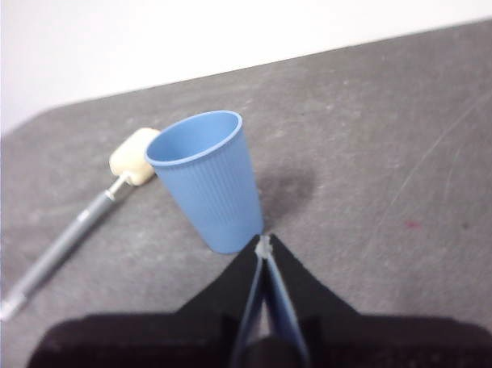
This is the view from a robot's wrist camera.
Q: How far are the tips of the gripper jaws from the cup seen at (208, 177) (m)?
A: 0.141
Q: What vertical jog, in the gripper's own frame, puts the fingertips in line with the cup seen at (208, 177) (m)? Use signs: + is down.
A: 0.027
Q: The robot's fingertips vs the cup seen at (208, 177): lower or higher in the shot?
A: lower
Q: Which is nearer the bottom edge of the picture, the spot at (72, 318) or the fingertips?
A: the spot at (72, 318)
